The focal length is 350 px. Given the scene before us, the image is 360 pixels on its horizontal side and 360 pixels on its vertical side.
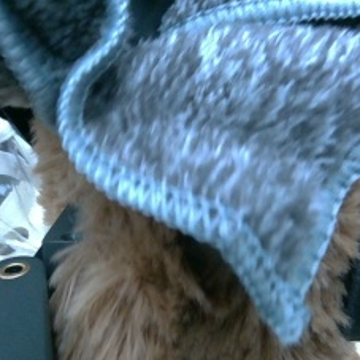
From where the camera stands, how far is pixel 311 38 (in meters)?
0.075

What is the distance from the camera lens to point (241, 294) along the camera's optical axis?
0.218 feet

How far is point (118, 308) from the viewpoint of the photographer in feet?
0.205

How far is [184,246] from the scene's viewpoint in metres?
0.067

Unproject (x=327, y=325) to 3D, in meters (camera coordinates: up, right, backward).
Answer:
(-0.030, 0.031, -0.072)

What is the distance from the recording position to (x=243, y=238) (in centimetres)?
6.4

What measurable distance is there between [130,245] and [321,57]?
5.6cm

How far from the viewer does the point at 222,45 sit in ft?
0.250

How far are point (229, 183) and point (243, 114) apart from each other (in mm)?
15

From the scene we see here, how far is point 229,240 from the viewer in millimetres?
66

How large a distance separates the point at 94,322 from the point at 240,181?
0.039 meters

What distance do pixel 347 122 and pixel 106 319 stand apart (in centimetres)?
6.1

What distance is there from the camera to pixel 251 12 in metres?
0.077

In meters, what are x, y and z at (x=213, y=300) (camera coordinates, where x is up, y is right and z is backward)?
(-0.024, 0.006, -0.067)

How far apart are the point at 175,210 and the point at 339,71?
0.045m

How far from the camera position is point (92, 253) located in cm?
7.0

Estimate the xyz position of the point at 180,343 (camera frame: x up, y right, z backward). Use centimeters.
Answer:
(-3.1, 0.0, -6.5)

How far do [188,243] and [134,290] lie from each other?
14 millimetres
